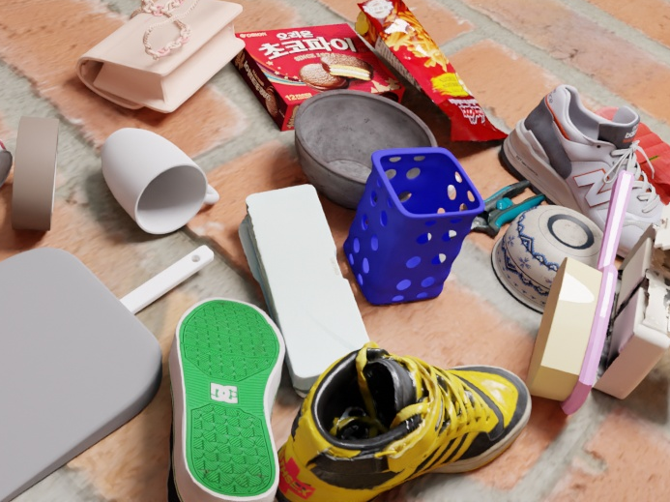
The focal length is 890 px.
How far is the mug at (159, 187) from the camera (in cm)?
80.1
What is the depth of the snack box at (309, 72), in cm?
100.7
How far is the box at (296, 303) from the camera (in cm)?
74.6
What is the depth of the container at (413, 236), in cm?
78.8
